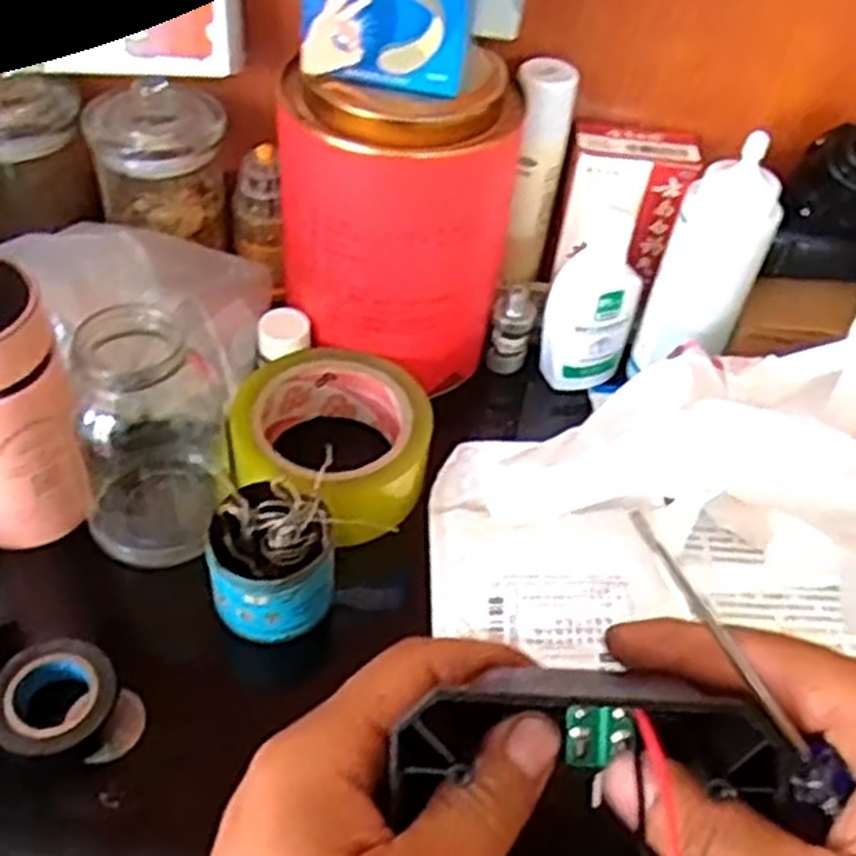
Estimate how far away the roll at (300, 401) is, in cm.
49.2
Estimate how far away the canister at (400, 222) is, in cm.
50.9
